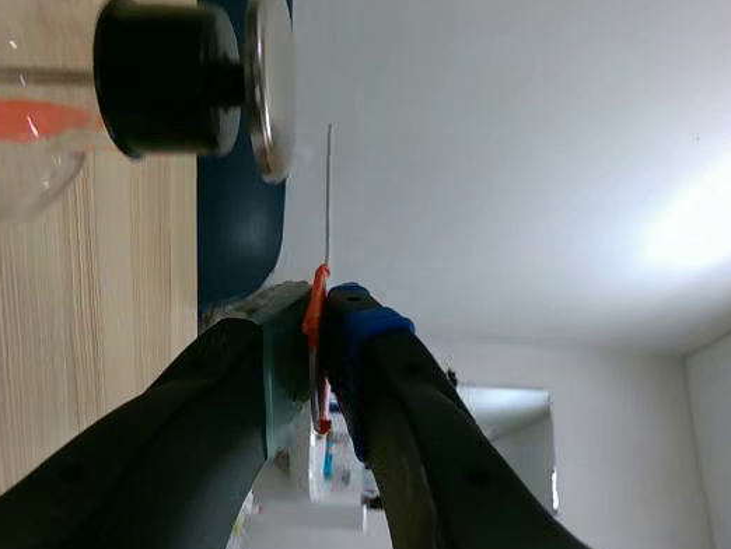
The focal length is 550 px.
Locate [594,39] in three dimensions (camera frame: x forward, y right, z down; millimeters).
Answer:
(1096, 460, -472)

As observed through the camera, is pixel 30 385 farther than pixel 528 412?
No

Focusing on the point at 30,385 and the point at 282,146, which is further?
the point at 30,385

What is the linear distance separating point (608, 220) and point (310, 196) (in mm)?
896

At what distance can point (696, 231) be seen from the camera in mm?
1656

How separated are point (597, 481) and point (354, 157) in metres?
1.886

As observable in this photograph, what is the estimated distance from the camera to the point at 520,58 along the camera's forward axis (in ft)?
3.756

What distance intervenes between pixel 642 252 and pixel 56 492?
6.472 feet

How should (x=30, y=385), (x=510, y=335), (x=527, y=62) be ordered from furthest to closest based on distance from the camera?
(x=510, y=335) > (x=527, y=62) > (x=30, y=385)

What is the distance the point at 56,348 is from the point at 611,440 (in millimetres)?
2622

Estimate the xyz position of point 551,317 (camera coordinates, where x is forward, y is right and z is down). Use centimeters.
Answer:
(229.8, 78.3, 18.1)

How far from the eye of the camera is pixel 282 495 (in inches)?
88.89

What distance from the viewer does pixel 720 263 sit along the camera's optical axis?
5.962 feet

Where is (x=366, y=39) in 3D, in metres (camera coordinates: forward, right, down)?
(1.134, 0.002, -0.482)

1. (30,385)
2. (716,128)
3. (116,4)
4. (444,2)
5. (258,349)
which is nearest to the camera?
(258,349)

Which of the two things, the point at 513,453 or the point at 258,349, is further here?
the point at 513,453

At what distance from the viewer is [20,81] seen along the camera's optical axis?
0.123m

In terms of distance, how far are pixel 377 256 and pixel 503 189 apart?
0.553 metres

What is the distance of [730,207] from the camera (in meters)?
1.536

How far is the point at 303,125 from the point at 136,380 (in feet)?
3.420

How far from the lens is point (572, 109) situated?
1.261 m

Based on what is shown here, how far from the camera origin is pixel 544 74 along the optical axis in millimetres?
1181

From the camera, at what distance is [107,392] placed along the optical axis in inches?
14.79
